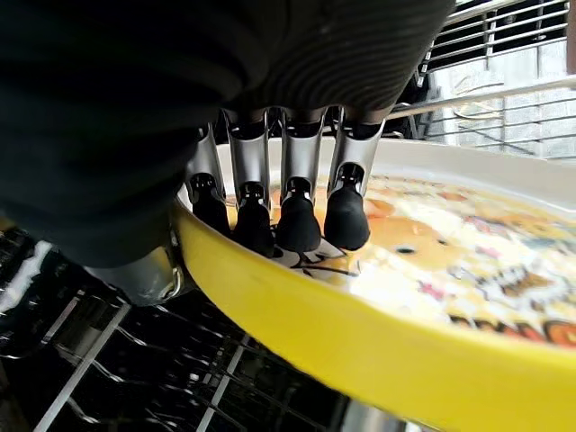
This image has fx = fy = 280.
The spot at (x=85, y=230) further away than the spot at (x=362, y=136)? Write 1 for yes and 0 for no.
0
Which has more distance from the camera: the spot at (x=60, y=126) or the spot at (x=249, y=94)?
spot at (x=249, y=94)
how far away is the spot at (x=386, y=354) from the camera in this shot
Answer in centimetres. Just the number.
6.0
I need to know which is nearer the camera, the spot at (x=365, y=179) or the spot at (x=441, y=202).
spot at (x=365, y=179)
